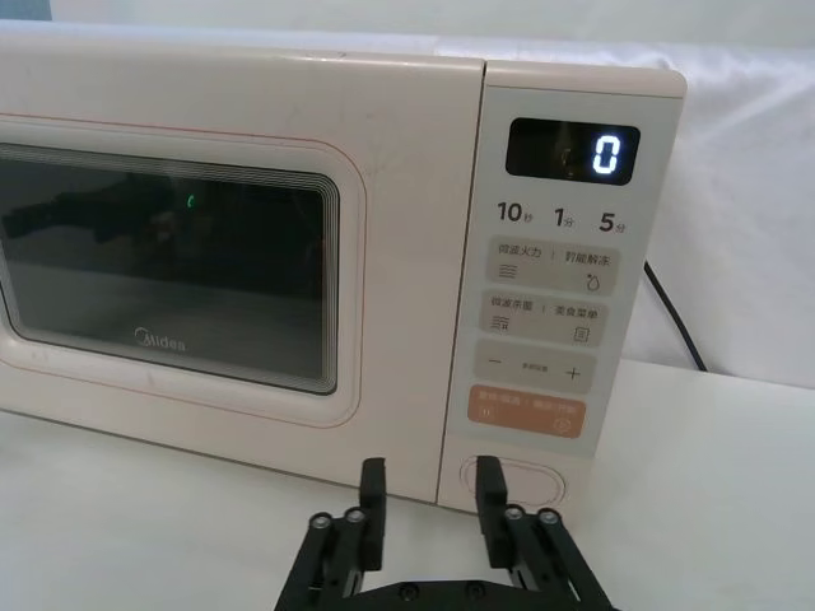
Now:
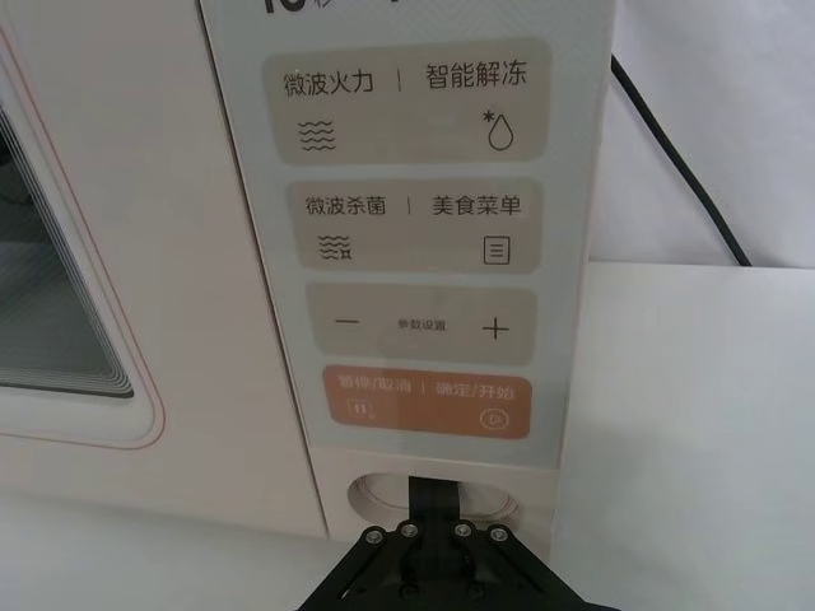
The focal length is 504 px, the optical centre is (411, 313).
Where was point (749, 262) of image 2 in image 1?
[707, 369]
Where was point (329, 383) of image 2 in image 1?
[472, 395]
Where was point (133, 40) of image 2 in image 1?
[431, 217]
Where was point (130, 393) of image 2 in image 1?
[330, 392]
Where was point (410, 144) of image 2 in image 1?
[551, 281]
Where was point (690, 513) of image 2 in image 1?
[659, 519]
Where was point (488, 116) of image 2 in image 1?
[589, 275]
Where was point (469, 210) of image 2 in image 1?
[572, 314]
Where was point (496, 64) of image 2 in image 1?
[596, 256]
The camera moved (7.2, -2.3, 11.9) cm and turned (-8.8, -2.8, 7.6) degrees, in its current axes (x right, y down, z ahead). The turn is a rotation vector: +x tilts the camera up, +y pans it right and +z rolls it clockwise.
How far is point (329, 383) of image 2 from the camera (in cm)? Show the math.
In image 1: (472, 395)
Lens distortion: small
Without the rotation = (472, 395) rotated by (8.8, 2.8, -7.6) degrees = (501, 307)
Parallax in x = 501 - 329 = 172 px
Pixels from centre = 501 - 411 = 90 px
Depth = (focal length * move right - pixels from centre * move ahead) / parallax = (504 * 7.2 - 90 * 11.9) / 172 = (3628.8 - 1071) / 172 = 2557.8 / 172 = 14.9 cm
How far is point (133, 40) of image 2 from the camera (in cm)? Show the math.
In image 1: (431, 217)
Lens distortion: small
Without the rotation = (431, 217) rotated by (8.8, 2.8, -7.6) degrees = (438, 130)
Parallax in x = 438 - 133 = 305 px
Pixels from centre = 438 - 411 = 27 px
Depth = (focal length * move right - pixels from centre * move ahead) / parallax = (504 * 7.2 - 27 * 11.9) / 305 = (3628.8 - 321.3) / 305 = 3307.5 / 305 = 10.8 cm
